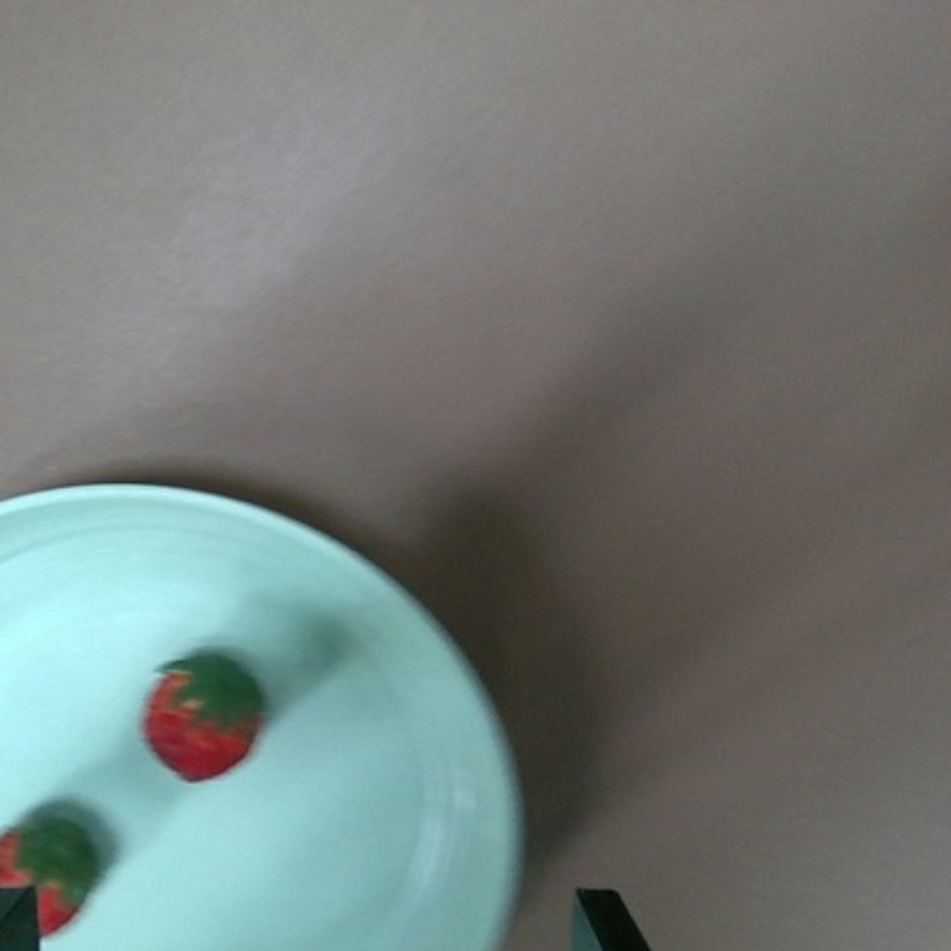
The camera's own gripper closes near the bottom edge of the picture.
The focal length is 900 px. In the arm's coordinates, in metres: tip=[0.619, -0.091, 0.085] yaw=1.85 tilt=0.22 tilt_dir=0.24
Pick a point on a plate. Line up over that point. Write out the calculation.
Plate: at (382, 654)
Where the gripper would land: (329, 701)
Gap right in the picture ≈ 0.015 m
Gap up in the picture ≈ 0.016 m
Picture right, in the arm's axes = (cos(yaw), sin(yaw)) = (cos(1.85), sin(1.85)) = (-0.276, 0.961)
Picture up, in the arm's axes = (-sin(yaw), cos(yaw)) = (-0.961, -0.276)
Move = gap right × picture right + gap up × picture up = 0.015 × (-0.276, 0.961) + 0.016 × (-0.961, -0.276) = (-0.020, 0.010) m
Target = tip + move = (0.619, -0.091) + (-0.020, 0.010) = (0.599, -0.081) m
Length of the move = √((-0.020)² + 0.010²) = 0.022 m
Lined up before the move (within 0.02 m)? 0.022 ≥ 0.02, so no
